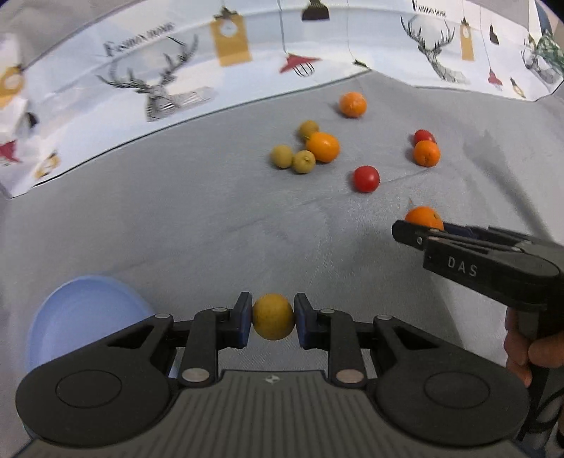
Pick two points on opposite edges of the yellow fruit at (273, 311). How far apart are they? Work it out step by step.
Real size ≈ 2.4 cm
Edges: (273, 293), (273, 340)
Apparent size = 340 - 293 = 47 px
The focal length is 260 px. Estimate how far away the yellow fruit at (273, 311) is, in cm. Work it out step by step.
Depth = focal length · real size / apparent size = 260 · 2.4 / 47 = 13.3 cm
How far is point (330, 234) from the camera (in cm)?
25.6
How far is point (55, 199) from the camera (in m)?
0.283
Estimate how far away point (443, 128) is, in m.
0.325
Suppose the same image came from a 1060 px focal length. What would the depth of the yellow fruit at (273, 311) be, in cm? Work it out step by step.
Depth = focal length · real size / apparent size = 1060 · 2.4 / 47 = 54.1 cm
